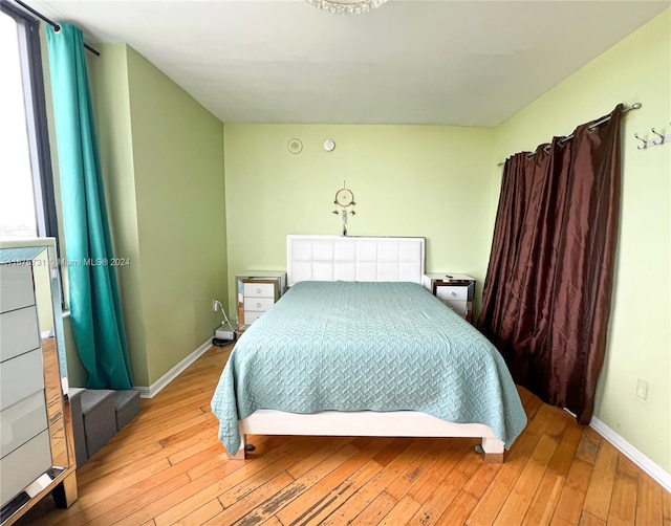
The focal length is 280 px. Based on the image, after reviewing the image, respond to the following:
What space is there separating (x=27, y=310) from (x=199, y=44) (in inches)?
70.6

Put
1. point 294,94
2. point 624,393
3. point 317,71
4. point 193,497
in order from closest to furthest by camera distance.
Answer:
1. point 193,497
2. point 624,393
3. point 317,71
4. point 294,94

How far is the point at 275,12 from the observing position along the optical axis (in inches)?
61.2

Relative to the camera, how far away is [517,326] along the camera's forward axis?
2420 mm

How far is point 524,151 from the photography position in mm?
2658

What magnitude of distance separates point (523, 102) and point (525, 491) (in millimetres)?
2987

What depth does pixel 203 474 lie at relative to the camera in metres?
1.50

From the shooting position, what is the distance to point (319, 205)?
3.42 meters

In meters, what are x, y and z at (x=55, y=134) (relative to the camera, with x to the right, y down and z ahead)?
(-1.77, -0.81, 1.79)

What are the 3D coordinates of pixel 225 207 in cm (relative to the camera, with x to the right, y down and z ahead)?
(-132, -67, 344)

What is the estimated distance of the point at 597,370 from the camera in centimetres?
180

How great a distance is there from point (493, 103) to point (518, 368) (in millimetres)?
2388

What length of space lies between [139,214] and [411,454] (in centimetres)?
237

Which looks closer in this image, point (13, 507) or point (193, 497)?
point (13, 507)

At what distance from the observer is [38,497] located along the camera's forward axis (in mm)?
1165

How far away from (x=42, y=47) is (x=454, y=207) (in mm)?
3667

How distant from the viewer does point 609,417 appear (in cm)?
179

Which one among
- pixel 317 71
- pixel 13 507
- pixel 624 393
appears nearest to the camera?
pixel 13 507

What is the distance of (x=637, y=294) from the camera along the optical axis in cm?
165

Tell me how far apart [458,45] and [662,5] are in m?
0.99

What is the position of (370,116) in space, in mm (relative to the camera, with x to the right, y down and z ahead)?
(374, -1558, 3029)

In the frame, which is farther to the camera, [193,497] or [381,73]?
[381,73]
